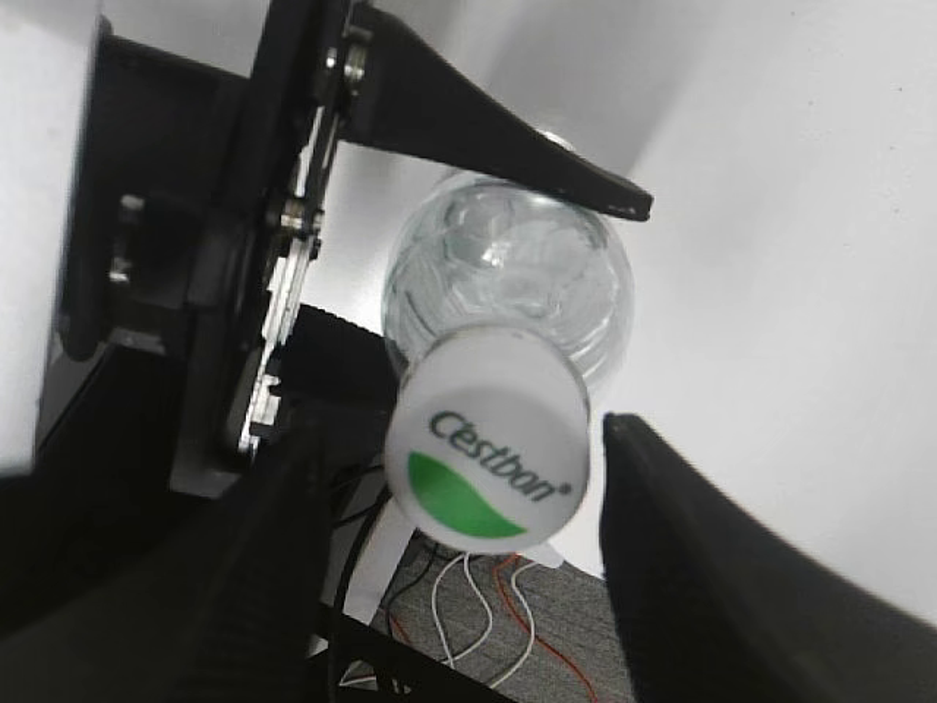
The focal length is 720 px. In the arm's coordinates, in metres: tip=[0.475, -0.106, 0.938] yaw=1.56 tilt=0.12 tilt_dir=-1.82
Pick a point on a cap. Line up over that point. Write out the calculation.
Cap: pixel (491, 459)
Going straight down, the gripper lands at: (465, 475)
Error right in the picture ~ 0.005 m
Error up in the picture ~ 0.013 m
Picture right, in the arm's axes = (cos(yaw), sin(yaw)) = (cos(1.56), sin(1.56)) = (0.011, 1.000)
Picture up, in the arm's axes = (-sin(yaw), cos(yaw)) = (-1.000, 0.011)
Move = error right * picture right + error up * picture up = 0.005 * (0.011, 1.000) + 0.013 * (-1.000, 0.011) = (-0.013, 0.005) m
New position = tip + move = (0.475, -0.106) + (-0.013, 0.005) = (0.462, -0.101) m
Distance to move = sqrt((-0.013)**2 + 0.005**2) = 0.014 m
Lined up before the move (within 0.02 m)? 0.014 < 0.02, so yes
